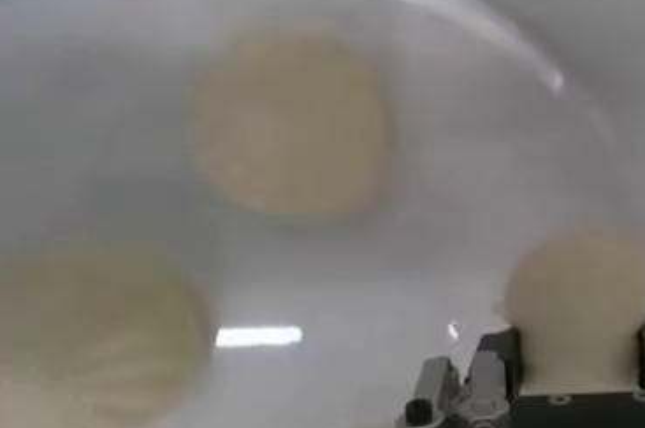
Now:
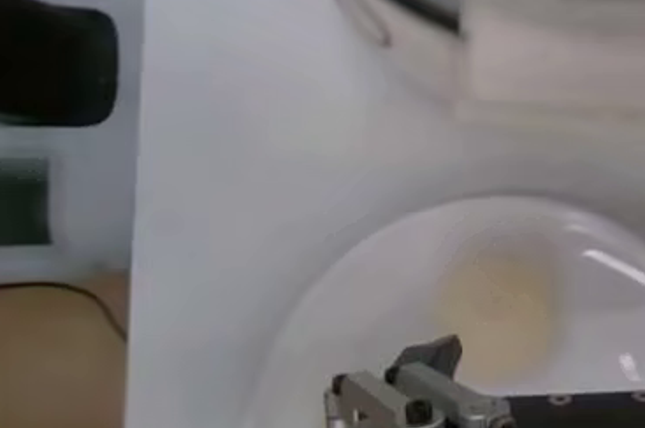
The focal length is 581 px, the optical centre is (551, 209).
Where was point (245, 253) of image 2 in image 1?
out of view
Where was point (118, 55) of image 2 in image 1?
out of view
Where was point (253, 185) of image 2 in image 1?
out of view
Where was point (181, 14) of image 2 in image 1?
out of view
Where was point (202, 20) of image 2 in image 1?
out of view
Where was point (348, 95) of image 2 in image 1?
out of view
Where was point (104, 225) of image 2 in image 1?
out of view
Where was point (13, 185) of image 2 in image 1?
out of view
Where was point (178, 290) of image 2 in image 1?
out of view
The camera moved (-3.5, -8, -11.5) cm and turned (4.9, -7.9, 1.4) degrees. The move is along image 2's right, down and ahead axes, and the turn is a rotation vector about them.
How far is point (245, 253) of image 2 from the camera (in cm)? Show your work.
Same point in image 1: out of view, so can't triangulate
Depth ≈ 36.6 cm
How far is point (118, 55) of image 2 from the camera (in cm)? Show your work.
Same point in image 1: out of view, so can't triangulate
Depth ≈ 81.8 cm
